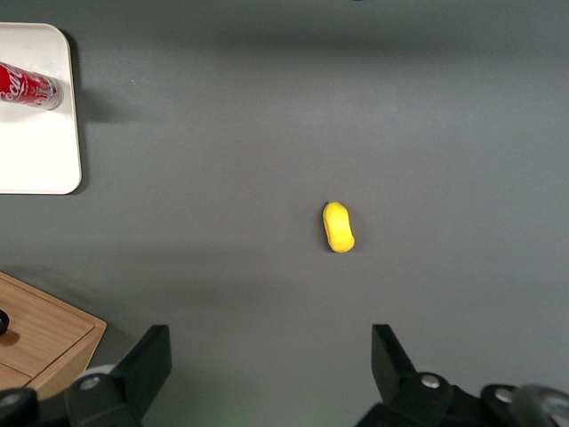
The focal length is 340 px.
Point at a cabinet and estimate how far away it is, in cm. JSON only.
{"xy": [40, 342], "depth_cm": 50.9}
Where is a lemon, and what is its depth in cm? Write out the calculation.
Pixel: (338, 226)
Edge pixels: (331, 201), (344, 253)
Size in the image = √((344 − 331)² + (253 − 201)²) = 54 px
Real size ≈ 8.9 cm
Depth = focal length × real size / size in the image = 340 × 8.9 / 54 = 56.0 cm
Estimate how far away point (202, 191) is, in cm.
59.3
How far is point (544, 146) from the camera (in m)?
0.594
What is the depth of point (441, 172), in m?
0.597
